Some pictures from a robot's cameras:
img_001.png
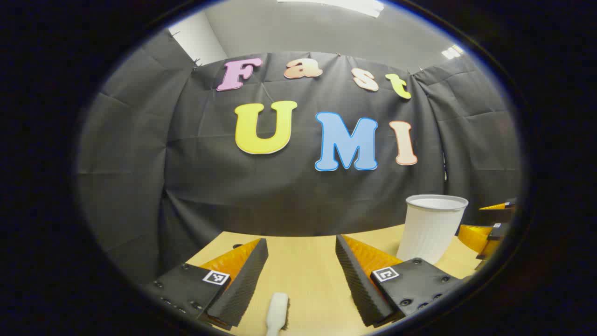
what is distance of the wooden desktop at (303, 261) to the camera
Its depth is about 40 centimetres.
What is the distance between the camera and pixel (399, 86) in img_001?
Approximately 64 centimetres.
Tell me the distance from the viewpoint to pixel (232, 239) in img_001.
The depth is 58 centimetres.
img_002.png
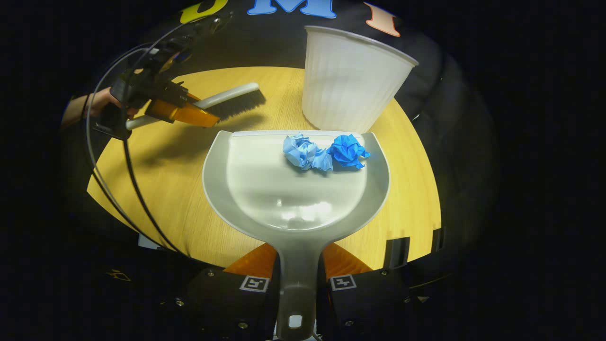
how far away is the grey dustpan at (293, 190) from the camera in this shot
Approximately 16 centimetres.
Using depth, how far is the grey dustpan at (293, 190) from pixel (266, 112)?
roughly 19 centimetres
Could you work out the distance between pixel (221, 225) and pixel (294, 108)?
approx 26 centimetres
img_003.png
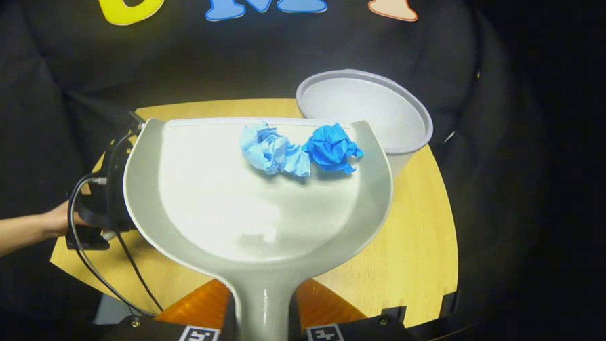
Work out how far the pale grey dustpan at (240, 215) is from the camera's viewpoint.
Roughly 15 centimetres from the viewpoint.
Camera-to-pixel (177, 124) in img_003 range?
Somewhere near 18 centimetres.
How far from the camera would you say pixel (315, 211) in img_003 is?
Its depth is about 16 centimetres.
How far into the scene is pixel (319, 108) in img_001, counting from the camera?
The depth is 64 centimetres.
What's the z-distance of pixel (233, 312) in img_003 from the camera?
Maybe 8 centimetres.
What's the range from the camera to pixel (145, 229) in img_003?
10 centimetres.
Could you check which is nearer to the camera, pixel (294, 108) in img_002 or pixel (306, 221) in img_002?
Pixel (306, 221) in img_002 is closer.
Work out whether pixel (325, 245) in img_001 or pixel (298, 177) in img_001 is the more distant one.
That's pixel (298, 177) in img_001.
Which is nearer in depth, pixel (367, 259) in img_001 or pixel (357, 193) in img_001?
It looks like pixel (367, 259) in img_001 is nearer.
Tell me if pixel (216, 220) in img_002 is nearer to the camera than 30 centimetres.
yes
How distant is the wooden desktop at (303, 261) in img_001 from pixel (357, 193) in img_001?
Close to 41 centimetres.
